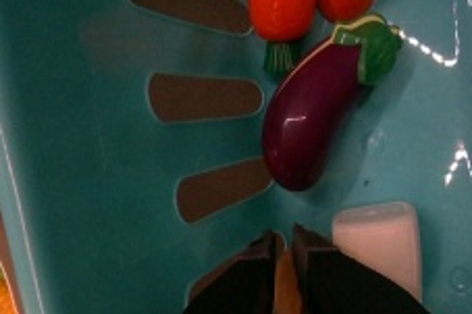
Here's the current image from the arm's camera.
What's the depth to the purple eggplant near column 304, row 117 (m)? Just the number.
0.147
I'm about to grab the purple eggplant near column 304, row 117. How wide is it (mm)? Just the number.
29
